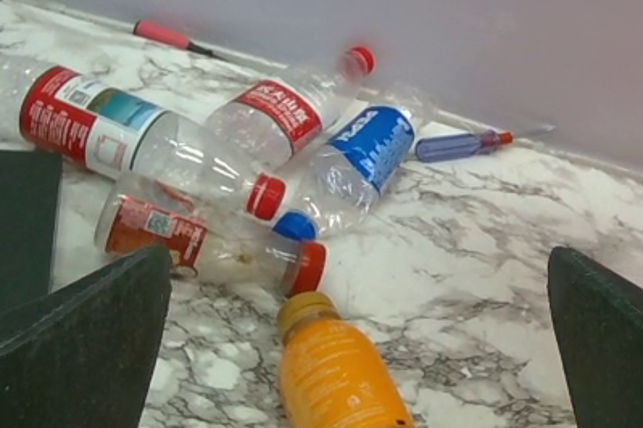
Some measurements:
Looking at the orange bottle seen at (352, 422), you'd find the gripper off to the right in this shot.
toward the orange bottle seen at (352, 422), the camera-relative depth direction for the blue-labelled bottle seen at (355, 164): closer
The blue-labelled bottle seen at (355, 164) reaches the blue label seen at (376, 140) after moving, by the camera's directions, 0.017 metres right, 0.021 metres up and 0.019 metres forward.
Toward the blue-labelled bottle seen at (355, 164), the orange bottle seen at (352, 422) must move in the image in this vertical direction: up.
